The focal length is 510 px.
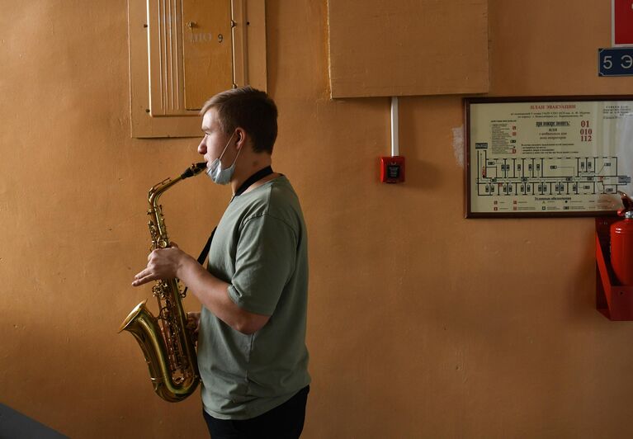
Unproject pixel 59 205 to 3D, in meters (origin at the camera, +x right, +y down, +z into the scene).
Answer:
(-1.05, -0.06, 2.07)

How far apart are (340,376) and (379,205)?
72cm

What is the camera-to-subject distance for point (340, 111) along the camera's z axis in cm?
205

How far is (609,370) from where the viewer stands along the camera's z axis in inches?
80.9

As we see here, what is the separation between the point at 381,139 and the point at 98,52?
3.94ft

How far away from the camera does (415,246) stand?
81.0 inches

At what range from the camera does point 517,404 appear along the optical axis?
207 centimetres

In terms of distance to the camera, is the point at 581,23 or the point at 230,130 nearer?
the point at 230,130

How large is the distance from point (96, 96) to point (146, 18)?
14.7 inches

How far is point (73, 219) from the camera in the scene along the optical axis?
6.79 ft

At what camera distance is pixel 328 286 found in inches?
81.0

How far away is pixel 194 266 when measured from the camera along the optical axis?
4.55 ft

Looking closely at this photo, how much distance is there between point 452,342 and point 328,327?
0.51 meters

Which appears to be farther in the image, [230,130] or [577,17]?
[577,17]

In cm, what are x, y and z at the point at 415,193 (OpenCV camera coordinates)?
(40, -11, 205)

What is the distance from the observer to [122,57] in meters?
2.06

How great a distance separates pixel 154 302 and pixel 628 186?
6.46 feet

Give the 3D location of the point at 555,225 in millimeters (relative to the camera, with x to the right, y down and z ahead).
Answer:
(968, 25, 2055)

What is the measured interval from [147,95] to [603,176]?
6.13ft

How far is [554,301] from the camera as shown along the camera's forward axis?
206 centimetres

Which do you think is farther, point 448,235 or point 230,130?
point 448,235
